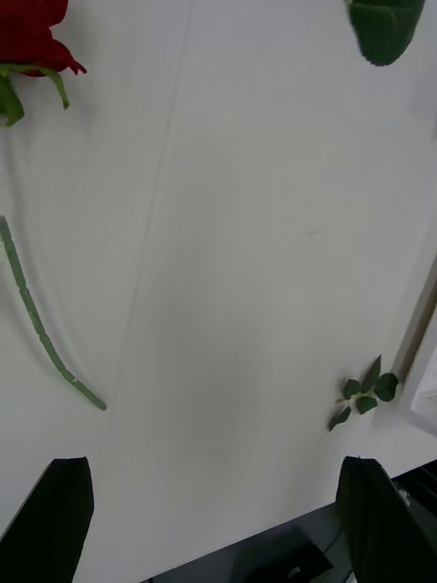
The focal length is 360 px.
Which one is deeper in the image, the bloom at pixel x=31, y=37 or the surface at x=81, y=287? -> The surface at x=81, y=287.
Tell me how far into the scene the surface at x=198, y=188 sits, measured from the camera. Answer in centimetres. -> About 27.6 centimetres from the camera.
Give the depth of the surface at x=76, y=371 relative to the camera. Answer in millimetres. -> 273 millimetres from the camera.
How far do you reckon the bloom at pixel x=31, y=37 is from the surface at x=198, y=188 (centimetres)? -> About 14.2 centimetres.
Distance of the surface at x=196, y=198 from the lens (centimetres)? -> Maybe 27.8 centimetres.
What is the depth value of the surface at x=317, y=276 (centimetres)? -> Looks like 38.1 centimetres.
